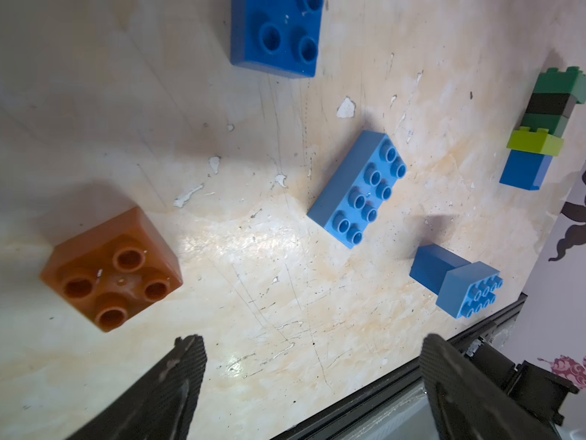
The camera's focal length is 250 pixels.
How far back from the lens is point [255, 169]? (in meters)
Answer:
approx. 0.127 m
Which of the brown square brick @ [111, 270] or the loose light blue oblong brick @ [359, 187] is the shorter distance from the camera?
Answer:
the brown square brick
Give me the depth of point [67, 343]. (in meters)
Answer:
approx. 0.115 m
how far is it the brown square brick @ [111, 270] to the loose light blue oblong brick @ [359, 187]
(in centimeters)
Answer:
approx. 12.0 cm
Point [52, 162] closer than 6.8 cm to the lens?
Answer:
no
